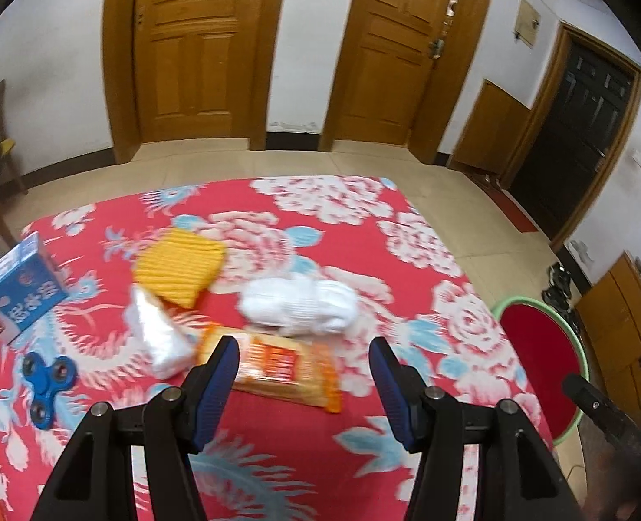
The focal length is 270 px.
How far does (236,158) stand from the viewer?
145.4 cm

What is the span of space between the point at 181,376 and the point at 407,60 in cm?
220.7

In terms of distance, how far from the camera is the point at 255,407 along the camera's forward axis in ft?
0.517

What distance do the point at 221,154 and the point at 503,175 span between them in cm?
251.1

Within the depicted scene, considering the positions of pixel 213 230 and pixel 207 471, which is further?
pixel 213 230

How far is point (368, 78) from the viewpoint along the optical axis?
61.24 inches

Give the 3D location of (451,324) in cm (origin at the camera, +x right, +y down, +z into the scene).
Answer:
(13.1, 6.1, 23.6)

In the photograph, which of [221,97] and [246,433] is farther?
[221,97]

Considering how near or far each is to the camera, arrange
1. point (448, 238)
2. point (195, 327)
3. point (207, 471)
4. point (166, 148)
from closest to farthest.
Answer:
point (207, 471), point (195, 327), point (448, 238), point (166, 148)

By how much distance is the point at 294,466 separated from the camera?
13.4 cm

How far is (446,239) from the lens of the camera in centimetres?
131.0

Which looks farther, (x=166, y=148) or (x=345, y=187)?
(x=166, y=148)

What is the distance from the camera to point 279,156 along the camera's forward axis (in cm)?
154.6

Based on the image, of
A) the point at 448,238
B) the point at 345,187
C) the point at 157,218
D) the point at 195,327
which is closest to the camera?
the point at 195,327

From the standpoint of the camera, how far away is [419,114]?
6.213 ft

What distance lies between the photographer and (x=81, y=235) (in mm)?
219

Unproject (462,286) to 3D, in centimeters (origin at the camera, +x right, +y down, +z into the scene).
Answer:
(16.4, 2.8, 27.7)

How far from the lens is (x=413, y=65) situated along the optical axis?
60.79 inches

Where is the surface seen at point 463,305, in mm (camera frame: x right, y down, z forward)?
(156, 47, 256)

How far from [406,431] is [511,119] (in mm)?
2668

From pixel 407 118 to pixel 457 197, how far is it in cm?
81.7

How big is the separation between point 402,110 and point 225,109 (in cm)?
136.8
